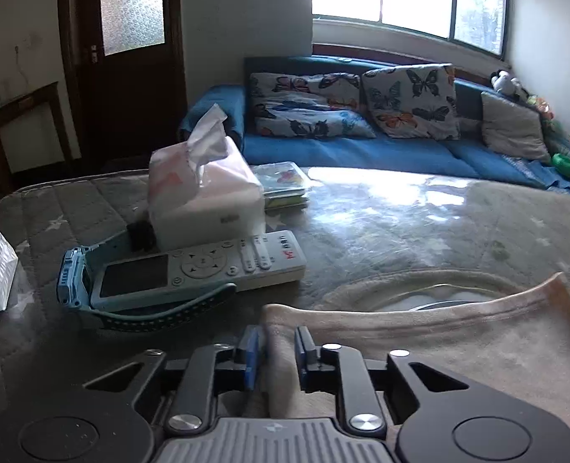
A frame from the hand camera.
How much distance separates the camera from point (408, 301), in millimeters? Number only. 215
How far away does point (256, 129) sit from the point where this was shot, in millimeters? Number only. 1466
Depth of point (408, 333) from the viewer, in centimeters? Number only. 18.8
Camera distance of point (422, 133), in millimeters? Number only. 1605
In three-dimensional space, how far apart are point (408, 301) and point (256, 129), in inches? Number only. 54.6
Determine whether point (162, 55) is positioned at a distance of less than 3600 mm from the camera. Yes
